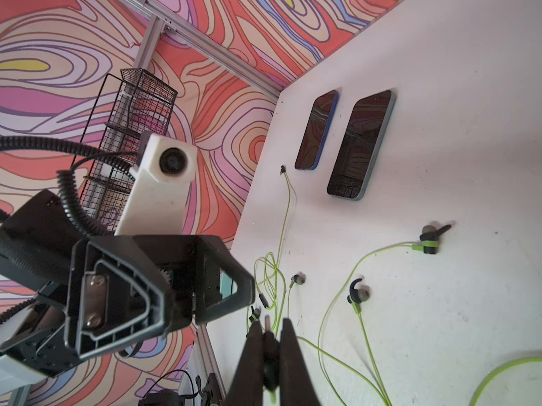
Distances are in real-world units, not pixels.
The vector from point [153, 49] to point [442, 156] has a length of 28.0in.
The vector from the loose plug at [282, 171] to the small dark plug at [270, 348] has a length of 18.7in.
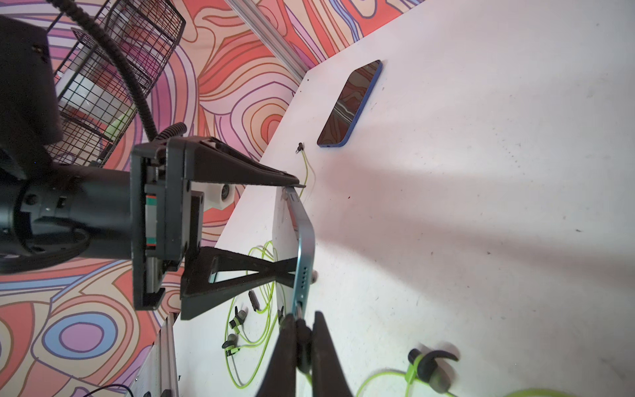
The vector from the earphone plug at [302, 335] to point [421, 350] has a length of 5.0in.
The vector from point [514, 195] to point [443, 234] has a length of 2.1in.
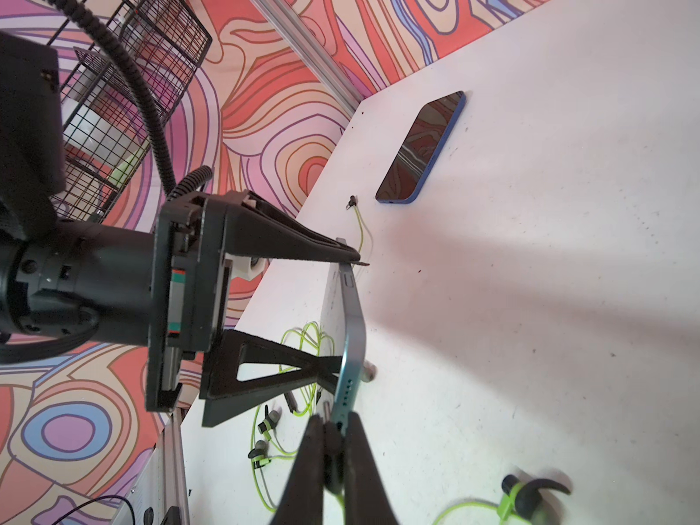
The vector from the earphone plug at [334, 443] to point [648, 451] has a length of 6.1in.
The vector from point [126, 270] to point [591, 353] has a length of 9.8in.
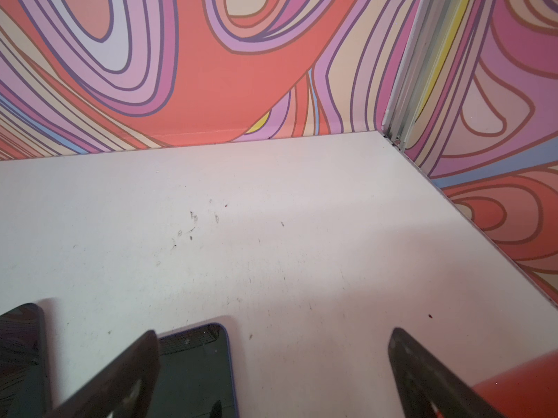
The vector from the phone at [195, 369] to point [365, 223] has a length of 8.1in.
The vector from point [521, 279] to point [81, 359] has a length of 14.6in.
